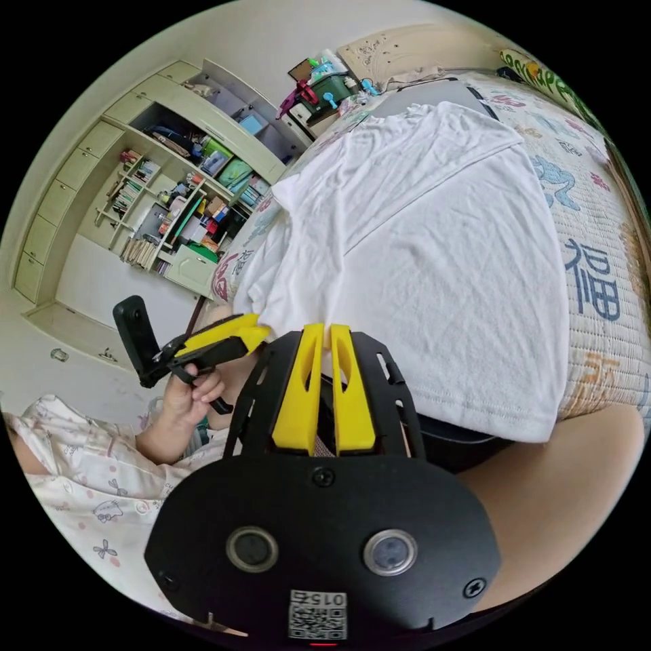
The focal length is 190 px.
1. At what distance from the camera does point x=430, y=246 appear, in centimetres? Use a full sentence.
Point x=430, y=246 is at a depth of 18.2 cm.
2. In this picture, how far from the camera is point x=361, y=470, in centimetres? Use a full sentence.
Along the camera's viewing axis, point x=361, y=470 is 4.7 cm out.
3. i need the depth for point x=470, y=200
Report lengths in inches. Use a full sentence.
The range from the camera to point x=470, y=200 is 6.4 in.
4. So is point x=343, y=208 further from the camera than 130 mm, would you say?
yes
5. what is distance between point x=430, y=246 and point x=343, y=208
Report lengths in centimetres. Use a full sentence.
From point x=430, y=246 to point x=343, y=208 it is 18.6 cm.
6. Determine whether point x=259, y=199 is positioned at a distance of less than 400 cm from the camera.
yes
